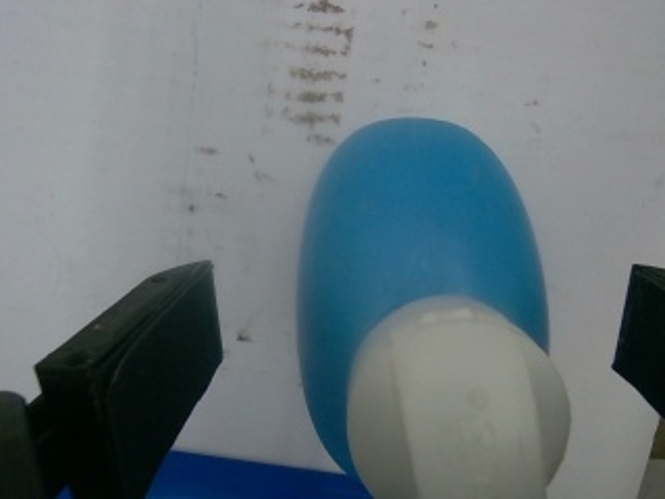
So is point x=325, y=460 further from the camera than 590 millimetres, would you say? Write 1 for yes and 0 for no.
0
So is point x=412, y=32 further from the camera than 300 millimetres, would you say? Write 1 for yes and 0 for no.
0
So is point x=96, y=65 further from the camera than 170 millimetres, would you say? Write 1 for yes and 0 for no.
1
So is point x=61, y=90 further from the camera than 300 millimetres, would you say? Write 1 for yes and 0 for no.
0
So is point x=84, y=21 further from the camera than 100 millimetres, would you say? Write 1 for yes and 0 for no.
1
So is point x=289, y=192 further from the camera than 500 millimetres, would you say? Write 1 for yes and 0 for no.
0
